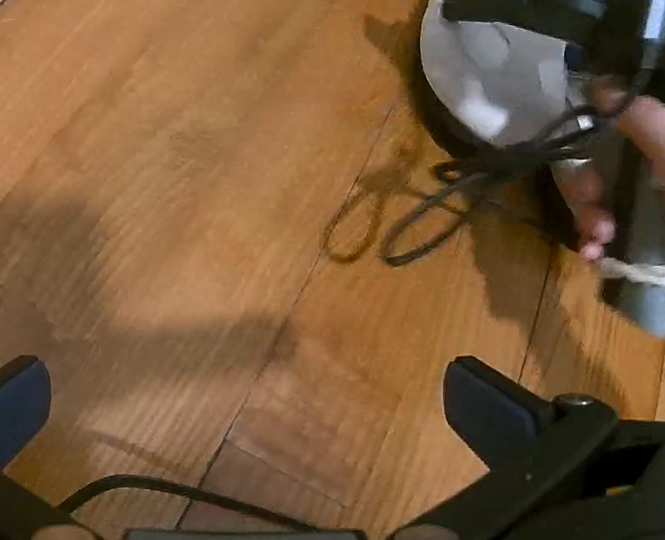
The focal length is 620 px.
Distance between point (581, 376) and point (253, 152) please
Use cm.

24.0 centimetres

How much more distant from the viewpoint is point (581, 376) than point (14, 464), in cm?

15.8 centimetres

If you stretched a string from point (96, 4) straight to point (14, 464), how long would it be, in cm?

22.2 centimetres

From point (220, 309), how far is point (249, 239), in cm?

3.6 centimetres

